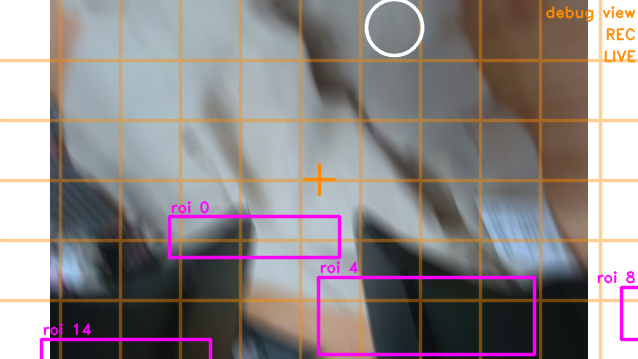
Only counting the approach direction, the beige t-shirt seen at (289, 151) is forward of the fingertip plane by 7.3 cm.
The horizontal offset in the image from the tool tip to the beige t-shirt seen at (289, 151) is 0.9 cm to the left.
